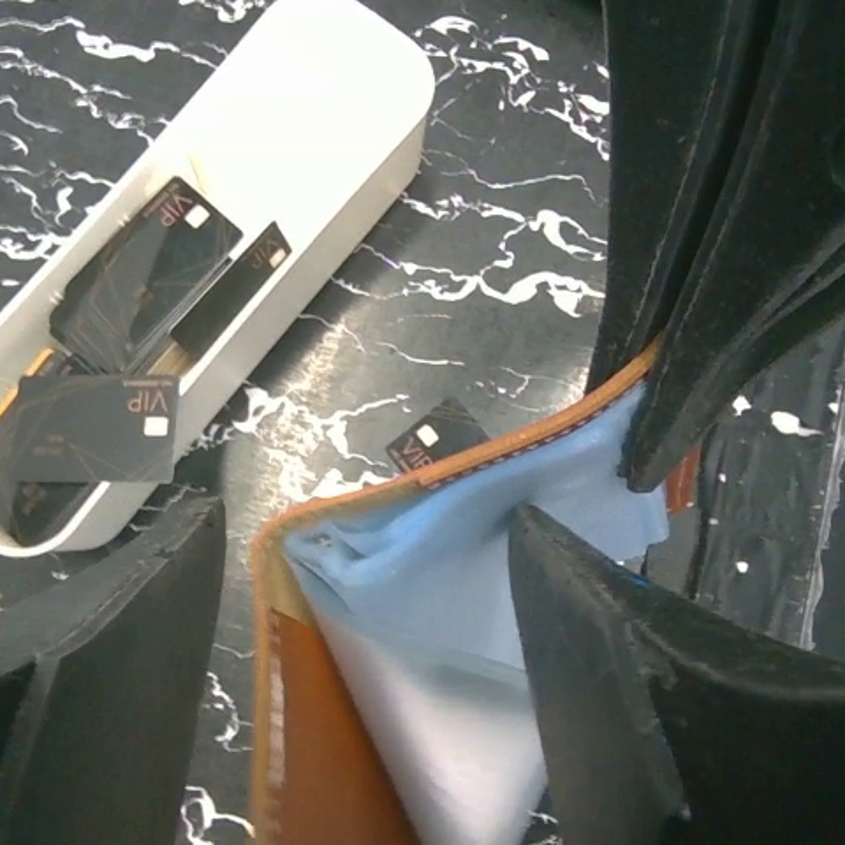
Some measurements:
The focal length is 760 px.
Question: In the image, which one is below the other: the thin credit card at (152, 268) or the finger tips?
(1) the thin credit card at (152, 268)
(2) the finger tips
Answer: 2

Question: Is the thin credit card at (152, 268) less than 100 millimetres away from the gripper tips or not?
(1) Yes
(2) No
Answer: 2

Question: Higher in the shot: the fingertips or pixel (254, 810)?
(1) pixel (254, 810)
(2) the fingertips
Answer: 2

